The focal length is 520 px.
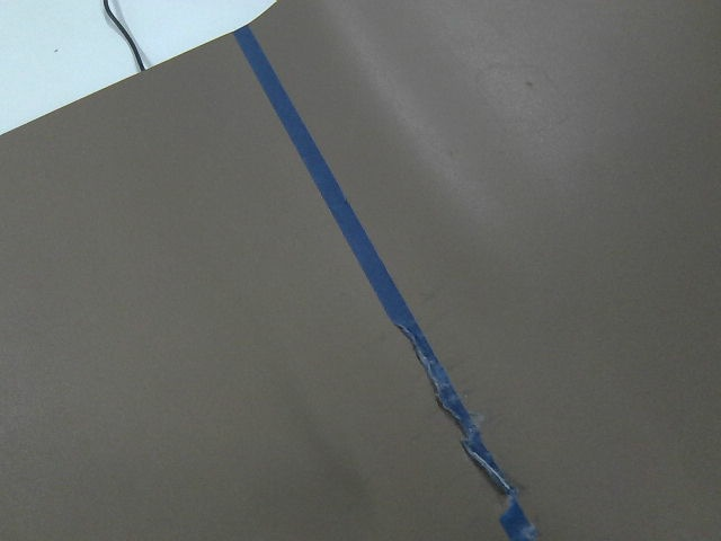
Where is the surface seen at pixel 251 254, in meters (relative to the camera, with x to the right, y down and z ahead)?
(-0.054, -0.010, 0.260)

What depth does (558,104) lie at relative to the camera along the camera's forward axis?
0.275m

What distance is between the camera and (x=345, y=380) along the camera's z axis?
236 mm

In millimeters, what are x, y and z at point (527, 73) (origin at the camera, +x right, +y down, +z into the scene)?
(90, -108, 283)

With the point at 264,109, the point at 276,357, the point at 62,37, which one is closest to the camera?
the point at 276,357

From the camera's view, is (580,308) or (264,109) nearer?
(580,308)

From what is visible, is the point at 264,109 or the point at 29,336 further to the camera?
the point at 264,109

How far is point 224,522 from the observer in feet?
0.723

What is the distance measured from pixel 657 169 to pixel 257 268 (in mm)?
203

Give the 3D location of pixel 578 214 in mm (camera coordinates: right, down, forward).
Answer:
(105, -29, 254)

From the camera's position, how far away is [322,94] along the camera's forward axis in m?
0.288

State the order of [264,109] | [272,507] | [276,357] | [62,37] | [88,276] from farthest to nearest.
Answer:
[62,37]
[264,109]
[88,276]
[276,357]
[272,507]

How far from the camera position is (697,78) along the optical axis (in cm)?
27.4

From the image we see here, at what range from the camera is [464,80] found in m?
0.284

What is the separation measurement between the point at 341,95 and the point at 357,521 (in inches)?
8.36

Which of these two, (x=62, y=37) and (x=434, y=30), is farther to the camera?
(x=62, y=37)

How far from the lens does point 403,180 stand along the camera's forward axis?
0.876ft

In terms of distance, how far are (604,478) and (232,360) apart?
0.168 m

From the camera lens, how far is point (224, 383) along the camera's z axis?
9.44 inches

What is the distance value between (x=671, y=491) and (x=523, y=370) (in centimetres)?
7.4

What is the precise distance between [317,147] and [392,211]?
0.180 feet

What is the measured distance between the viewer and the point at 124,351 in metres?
0.249

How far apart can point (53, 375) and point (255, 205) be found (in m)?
0.125
